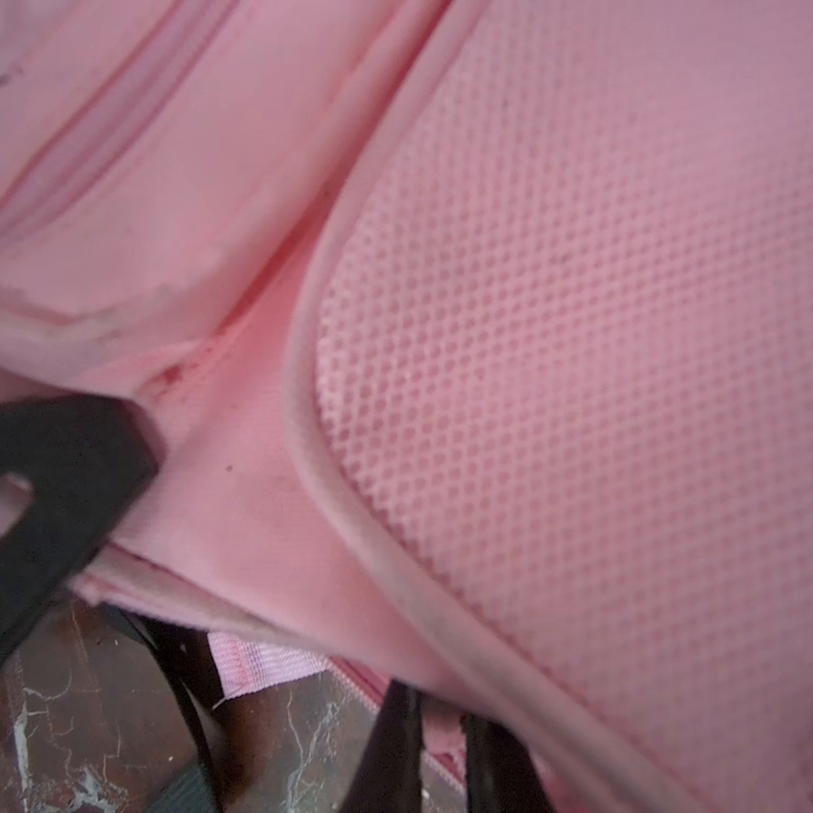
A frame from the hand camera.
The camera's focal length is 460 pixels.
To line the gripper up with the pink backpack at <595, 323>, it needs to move 0.02 meters to the right.
